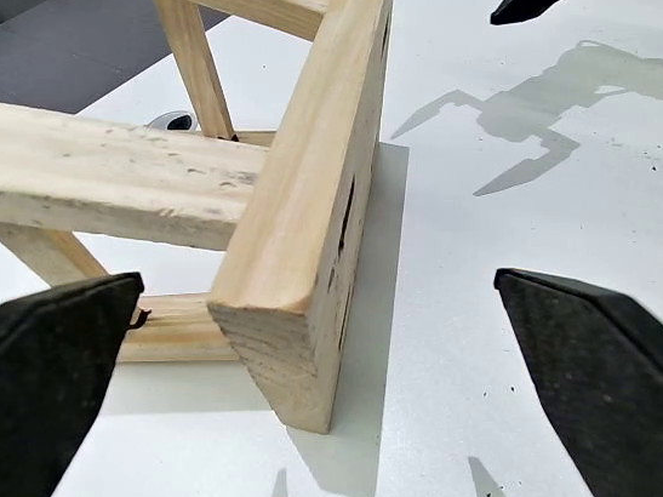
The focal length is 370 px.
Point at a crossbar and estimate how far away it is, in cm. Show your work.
Position in the image: (198, 67)
Edges: (178, 69), (213, 56)
Apparent size = sqrt((213 - 178)^2 + (69 - 56)^2) = 37 px
Real size: about 2.3 cm
Distance from the camera = focal length * real size / apparent size = 370 * 2.3 / 37 = 23.0 cm
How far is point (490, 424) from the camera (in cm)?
17.2
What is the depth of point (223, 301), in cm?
8.1
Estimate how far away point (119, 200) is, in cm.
9.4
